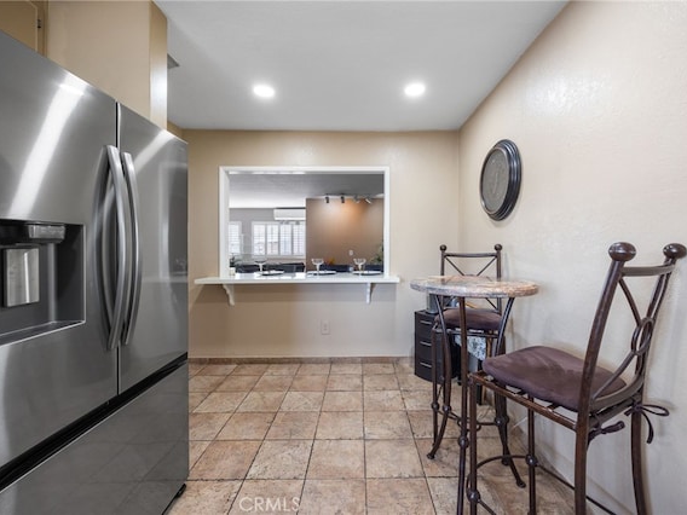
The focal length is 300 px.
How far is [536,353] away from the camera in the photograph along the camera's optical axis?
1194 millimetres

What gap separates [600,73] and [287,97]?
1.99 metres

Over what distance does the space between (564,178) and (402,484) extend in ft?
5.75

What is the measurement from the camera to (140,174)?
1193 millimetres

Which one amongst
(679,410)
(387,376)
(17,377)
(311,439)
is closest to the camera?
(17,377)

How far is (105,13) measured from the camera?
1.55 metres

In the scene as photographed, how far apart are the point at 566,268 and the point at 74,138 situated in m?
1.98

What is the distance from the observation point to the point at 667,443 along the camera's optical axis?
96 centimetres

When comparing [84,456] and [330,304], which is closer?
[84,456]

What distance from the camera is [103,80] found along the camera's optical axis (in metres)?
1.54

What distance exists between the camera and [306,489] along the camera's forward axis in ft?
5.02

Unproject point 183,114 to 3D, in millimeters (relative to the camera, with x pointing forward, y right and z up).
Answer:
(2788, -1416, 1279)

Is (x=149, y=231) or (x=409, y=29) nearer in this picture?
(x=149, y=231)

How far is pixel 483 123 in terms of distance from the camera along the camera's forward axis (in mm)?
2404

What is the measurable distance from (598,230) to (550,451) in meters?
1.22

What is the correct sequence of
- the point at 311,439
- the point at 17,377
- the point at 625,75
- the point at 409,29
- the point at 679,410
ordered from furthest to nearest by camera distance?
the point at 311,439 > the point at 409,29 > the point at 625,75 > the point at 679,410 > the point at 17,377

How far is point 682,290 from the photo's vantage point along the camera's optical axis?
0.91 meters

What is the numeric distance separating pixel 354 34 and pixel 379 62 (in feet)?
0.96

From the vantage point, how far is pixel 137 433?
119 cm

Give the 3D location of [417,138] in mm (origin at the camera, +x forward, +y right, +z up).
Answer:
(3078, 780, 1230)

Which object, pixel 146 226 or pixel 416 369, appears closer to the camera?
pixel 146 226

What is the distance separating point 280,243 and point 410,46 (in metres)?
7.43

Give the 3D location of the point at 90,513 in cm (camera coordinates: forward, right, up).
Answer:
(99, -78, -80)
